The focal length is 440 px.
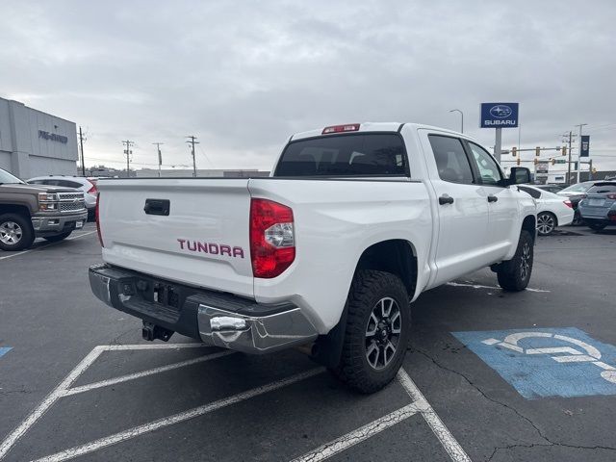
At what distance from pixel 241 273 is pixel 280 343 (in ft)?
1.50

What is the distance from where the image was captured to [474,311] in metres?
5.31

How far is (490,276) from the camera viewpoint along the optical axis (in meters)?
7.36

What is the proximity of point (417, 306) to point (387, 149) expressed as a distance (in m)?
2.30

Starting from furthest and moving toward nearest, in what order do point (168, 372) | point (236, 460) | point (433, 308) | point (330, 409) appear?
point (433, 308) > point (168, 372) > point (330, 409) > point (236, 460)

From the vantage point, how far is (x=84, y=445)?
2684 millimetres

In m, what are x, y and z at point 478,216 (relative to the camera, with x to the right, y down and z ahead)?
(1.73, -0.15, 4.48)

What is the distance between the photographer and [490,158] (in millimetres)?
5398

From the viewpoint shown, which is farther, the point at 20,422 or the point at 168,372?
the point at 168,372

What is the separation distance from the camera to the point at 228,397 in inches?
128

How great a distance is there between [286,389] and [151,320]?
45.2 inches

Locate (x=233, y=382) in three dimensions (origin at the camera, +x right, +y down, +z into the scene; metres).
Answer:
(-0.59, 1.19, 3.50)

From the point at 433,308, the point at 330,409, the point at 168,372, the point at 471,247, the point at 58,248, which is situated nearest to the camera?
the point at 330,409

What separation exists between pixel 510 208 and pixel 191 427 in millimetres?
4288

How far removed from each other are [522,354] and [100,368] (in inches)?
145

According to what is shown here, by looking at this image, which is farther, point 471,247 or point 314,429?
point 471,247

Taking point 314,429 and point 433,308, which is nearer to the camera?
point 314,429

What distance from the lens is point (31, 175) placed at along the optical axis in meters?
32.6

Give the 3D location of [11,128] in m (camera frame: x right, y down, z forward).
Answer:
(-20.19, -6.97, 30.17)

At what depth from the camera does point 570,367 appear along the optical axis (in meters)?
3.68

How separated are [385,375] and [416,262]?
3.03 ft

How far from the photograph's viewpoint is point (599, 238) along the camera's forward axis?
12.3 meters

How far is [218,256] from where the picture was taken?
267cm
